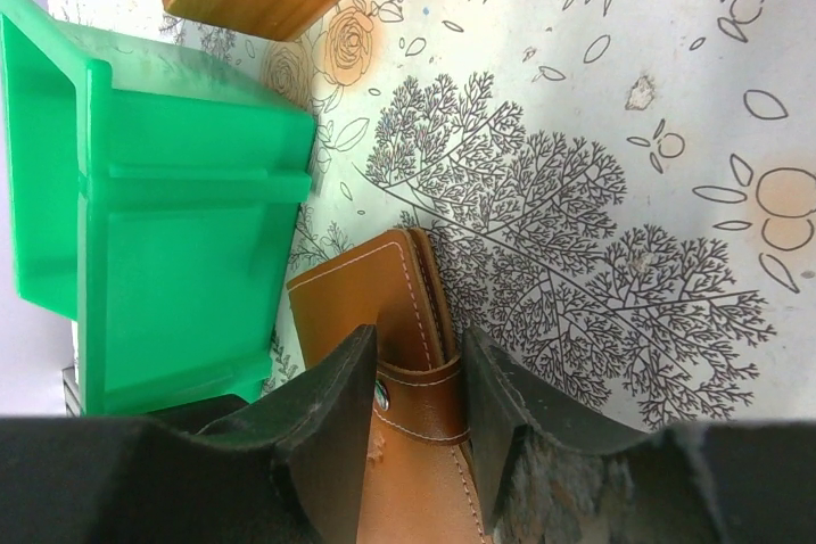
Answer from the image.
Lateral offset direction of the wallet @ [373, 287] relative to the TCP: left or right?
From what I can see, left.
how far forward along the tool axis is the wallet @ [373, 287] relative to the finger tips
Something like 1.4 centimetres.
